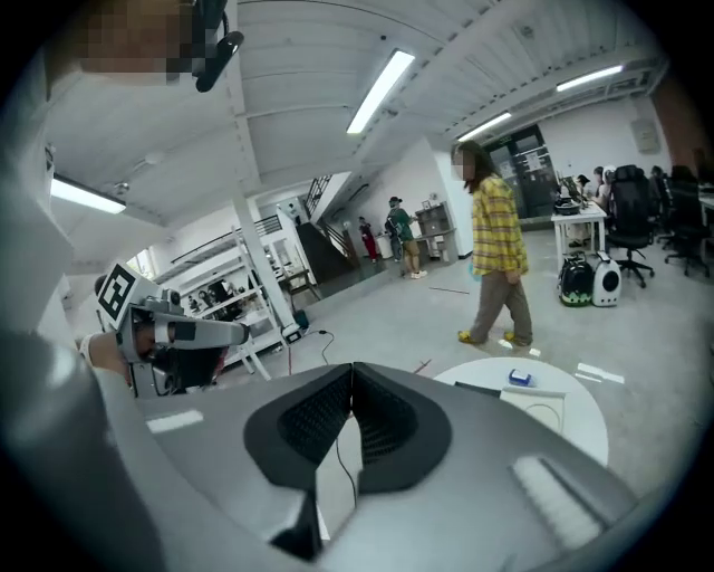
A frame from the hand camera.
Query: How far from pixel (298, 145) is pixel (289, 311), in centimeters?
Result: They're about 286.7 centimeters apart.
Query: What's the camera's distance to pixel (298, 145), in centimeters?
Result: I'd say 226.9 centimeters.
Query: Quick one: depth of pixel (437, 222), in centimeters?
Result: About 347.4 centimeters from the camera.
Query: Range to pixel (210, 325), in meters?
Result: Somewhere near 0.138 meters.
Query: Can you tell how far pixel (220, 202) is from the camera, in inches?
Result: The depth is 98.4 inches.
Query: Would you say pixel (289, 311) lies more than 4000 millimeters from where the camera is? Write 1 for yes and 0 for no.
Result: 0
